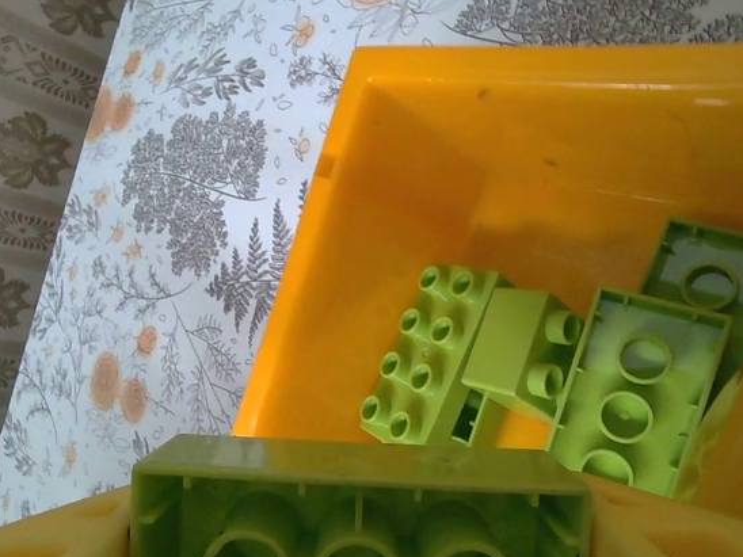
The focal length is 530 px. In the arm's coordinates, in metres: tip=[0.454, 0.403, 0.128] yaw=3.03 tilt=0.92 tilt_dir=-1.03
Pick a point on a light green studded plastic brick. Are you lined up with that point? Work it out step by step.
Light green studded plastic brick: pixel (270, 533)
Spot straight below the gripper: (355, 503)
Error right in the picture ≈ 0.002 m
Error up in the picture ≈ -0.001 m
Picture right, in the arm's axes = (cos(yaw), sin(yaw)) = (cos(3.03), sin(3.03)) = (-0.994, 0.111)
Picture up, in the arm's axes = (-sin(yaw), cos(yaw)) = (-0.111, -0.994)
Move = error right × picture right + error up × picture up = 0.002 × (-0.994, 0.111) + (-0.001) × (-0.111, -0.994) = (-0.002, 0.001) m
Goal = tip + move = (0.454, 0.403) + (-0.002, 0.001) = (0.452, 0.404) m
Length of the move = √((-0.002)² + 0.001²) = 0.002 m
Lined up (within 0.02 m)? 0.002 < 0.02, so yes
